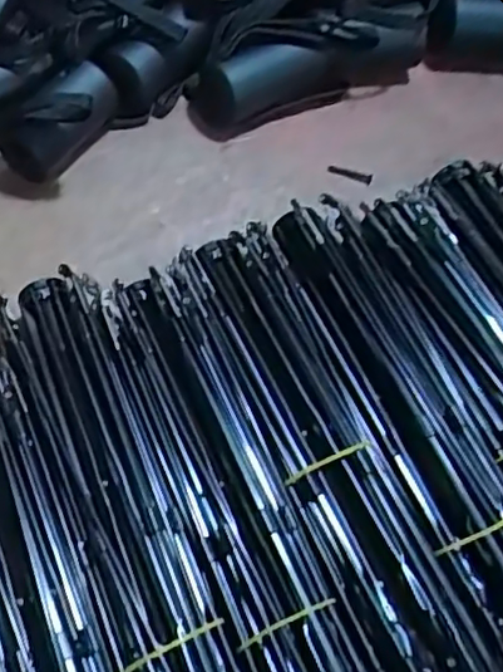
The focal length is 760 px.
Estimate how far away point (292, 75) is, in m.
0.379
